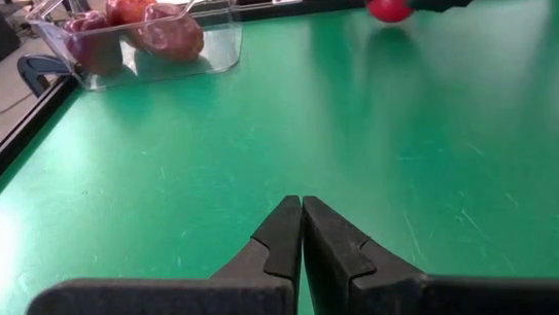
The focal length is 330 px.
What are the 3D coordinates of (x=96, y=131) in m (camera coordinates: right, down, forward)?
(-0.220, -0.031, 0.393)

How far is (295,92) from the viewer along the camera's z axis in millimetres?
385

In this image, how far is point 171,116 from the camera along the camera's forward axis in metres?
0.390

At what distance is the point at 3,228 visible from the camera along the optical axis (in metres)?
0.305

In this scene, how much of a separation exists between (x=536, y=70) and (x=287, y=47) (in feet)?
0.940

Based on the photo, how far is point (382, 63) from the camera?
40.0 centimetres

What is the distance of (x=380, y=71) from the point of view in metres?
0.389

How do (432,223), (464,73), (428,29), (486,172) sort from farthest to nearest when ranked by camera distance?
(428,29) > (464,73) > (486,172) > (432,223)

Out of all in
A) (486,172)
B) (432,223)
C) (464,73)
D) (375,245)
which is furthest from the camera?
(464,73)

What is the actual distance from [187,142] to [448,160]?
0.250m

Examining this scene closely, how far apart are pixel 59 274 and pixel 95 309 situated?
0.939 ft

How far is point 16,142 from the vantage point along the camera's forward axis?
15.23 inches

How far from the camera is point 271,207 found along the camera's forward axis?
27.7 cm

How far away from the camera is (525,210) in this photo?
24.1 centimetres

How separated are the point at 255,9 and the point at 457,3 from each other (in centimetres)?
31.6

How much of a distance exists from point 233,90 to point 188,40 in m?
0.085

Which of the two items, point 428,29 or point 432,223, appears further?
point 428,29

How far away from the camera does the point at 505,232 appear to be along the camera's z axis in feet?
0.762

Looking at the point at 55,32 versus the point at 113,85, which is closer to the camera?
the point at 55,32

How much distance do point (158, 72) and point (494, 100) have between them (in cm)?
39.5

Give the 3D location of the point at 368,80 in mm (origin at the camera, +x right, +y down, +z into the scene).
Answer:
(100, -87, 380)

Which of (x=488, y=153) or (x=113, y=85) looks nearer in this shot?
(x=488, y=153)

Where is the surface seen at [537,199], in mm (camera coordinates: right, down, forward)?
(189, 31, 245)
